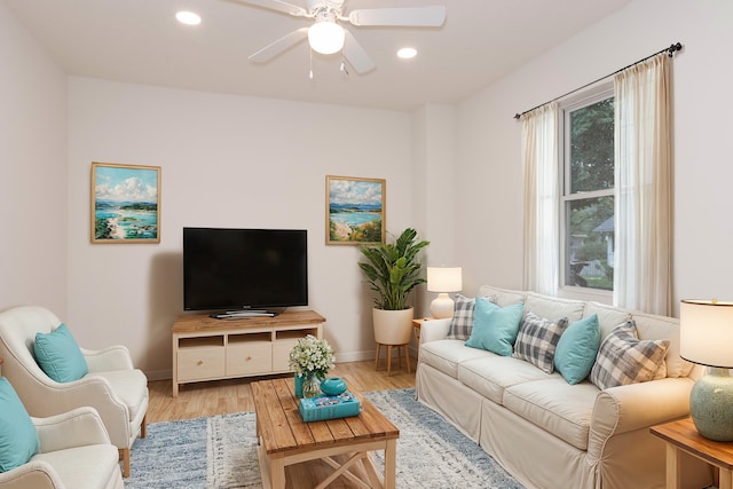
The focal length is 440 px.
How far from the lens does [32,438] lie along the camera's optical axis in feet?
6.10

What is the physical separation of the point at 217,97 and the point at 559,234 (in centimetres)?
357

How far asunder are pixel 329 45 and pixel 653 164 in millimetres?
2082

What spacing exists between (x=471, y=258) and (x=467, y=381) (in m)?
1.81

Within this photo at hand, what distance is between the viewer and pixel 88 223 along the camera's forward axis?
4.16m

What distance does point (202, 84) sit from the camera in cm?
431

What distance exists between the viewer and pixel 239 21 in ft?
10.2

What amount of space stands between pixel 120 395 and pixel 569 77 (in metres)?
3.83

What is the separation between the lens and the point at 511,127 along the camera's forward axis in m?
4.09

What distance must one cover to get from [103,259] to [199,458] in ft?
7.77

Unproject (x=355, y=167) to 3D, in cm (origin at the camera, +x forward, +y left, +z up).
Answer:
(509, 13, 88)

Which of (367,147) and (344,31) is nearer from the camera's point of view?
(344,31)

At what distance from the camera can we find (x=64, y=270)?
4027 millimetres

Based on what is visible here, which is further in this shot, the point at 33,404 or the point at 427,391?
the point at 427,391

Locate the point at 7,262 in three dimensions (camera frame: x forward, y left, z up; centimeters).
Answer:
(290, 235, -12)

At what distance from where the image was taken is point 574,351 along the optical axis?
2.71 m

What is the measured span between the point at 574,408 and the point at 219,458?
2.11 metres

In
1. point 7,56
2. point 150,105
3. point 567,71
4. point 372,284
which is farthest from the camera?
point 372,284

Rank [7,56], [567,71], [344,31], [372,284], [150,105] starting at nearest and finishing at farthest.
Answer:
[344,31], [7,56], [567,71], [150,105], [372,284]

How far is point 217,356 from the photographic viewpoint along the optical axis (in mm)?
4035

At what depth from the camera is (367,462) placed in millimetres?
2477

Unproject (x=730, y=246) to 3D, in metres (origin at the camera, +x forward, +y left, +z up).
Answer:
(2.38, -1.95, -0.01)

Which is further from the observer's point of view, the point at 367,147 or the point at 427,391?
the point at 367,147
